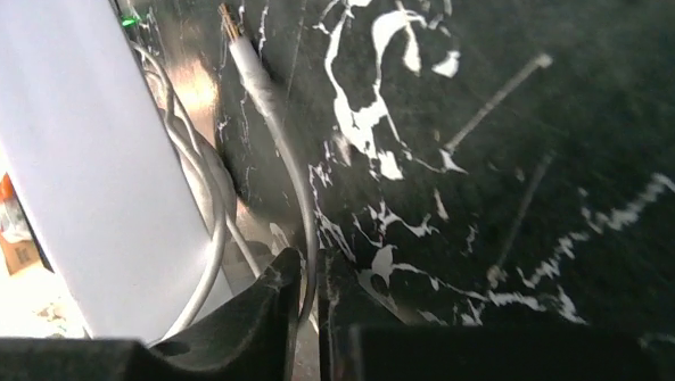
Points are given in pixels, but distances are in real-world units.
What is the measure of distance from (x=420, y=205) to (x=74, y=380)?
0.230ft

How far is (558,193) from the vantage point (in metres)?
0.06

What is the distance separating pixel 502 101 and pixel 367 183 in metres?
0.05

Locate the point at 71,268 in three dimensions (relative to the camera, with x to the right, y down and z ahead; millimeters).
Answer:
(-51, 15, 92)

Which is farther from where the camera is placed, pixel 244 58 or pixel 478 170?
pixel 244 58

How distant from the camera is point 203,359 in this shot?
66 mm

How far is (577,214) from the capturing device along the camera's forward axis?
2.41 inches

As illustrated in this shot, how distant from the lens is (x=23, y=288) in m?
2.36

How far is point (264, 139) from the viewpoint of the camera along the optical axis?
168mm

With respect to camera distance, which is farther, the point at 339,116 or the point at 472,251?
the point at 339,116

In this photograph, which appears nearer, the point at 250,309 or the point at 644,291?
the point at 644,291

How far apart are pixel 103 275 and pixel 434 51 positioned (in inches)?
2.87

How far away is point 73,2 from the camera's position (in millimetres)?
101

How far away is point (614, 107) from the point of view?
0.05m

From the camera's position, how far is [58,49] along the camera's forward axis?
0.10 metres

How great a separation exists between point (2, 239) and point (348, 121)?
2.68 m

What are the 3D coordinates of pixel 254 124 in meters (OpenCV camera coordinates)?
(-0.029, -0.023, 0.172)
